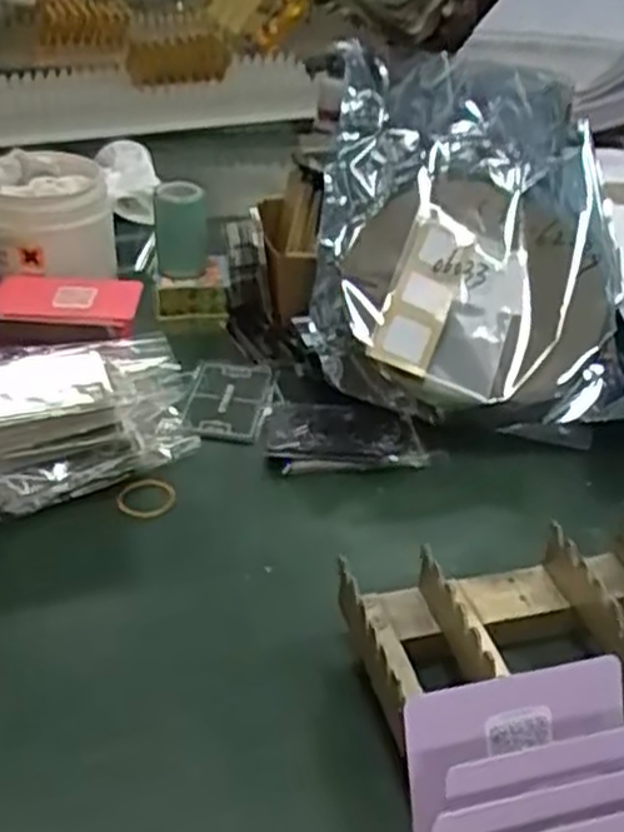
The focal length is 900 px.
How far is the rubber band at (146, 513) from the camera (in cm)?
52.0
